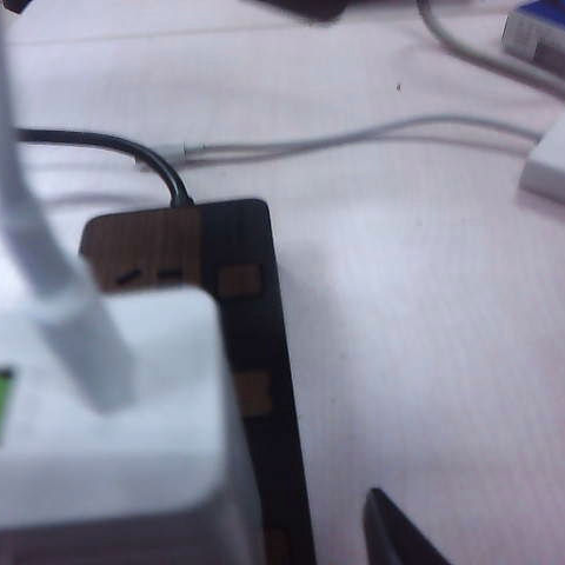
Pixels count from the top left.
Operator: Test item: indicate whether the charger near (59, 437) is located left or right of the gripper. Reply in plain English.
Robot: I'm going with left.
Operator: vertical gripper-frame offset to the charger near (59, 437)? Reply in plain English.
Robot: Roughly 0.025 m up.
